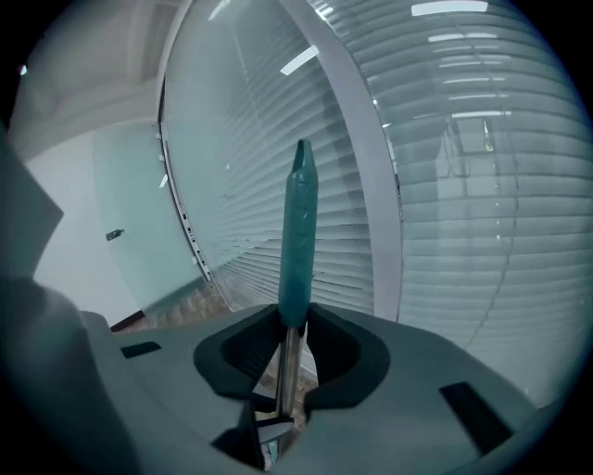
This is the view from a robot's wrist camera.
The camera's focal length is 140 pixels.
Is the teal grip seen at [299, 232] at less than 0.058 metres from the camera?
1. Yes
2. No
2
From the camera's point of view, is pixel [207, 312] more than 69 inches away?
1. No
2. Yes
1
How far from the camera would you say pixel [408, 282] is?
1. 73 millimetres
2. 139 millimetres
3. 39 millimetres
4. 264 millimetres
2
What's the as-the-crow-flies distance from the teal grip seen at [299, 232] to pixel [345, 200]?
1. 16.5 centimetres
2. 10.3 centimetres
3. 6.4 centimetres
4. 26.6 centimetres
2
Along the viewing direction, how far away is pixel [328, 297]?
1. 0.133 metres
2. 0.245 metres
2
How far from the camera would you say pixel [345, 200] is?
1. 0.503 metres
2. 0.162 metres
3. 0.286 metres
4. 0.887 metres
2
